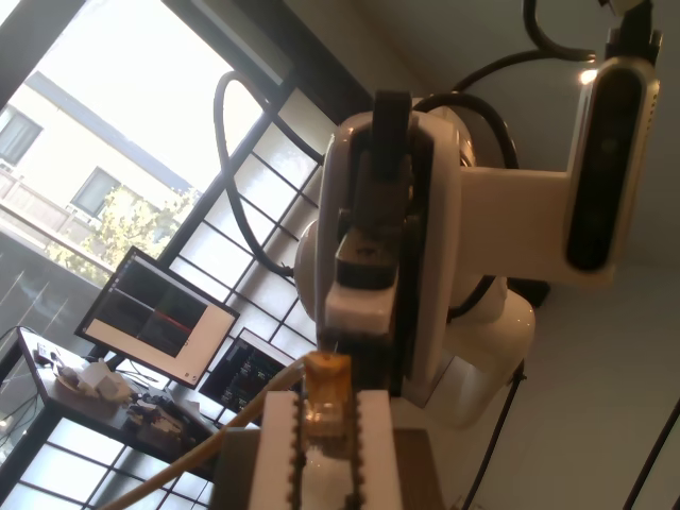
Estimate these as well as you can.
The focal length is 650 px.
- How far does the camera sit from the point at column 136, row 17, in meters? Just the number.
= 2.483
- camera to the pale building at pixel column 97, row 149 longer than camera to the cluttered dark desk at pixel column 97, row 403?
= yes
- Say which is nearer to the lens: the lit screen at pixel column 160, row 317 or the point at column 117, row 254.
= lit screen at pixel column 160, row 317
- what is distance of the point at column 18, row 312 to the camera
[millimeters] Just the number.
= 2427
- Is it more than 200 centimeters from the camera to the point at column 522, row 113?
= yes
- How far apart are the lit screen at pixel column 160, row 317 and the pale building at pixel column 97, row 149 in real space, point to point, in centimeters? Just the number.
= 91.7
